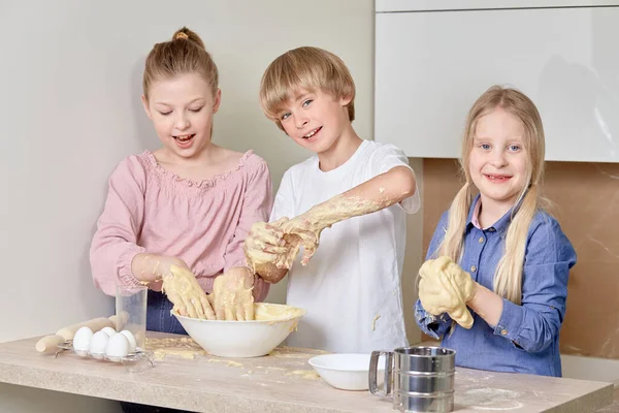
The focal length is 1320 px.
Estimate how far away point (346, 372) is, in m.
1.986
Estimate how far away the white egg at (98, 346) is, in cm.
218.3
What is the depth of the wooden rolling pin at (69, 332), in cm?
228.5
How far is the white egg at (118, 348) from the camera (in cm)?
215.5
